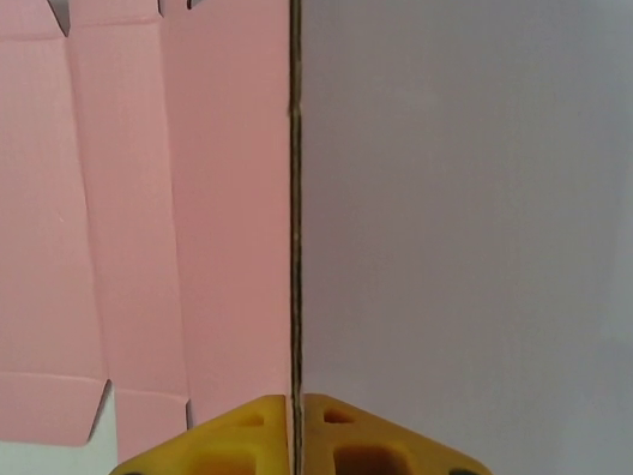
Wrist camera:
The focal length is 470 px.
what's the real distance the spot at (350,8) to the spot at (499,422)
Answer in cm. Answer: 17.4 cm
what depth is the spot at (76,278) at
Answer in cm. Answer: 18.8 cm
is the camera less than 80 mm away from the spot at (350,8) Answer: no
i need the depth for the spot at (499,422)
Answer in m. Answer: 0.192 m
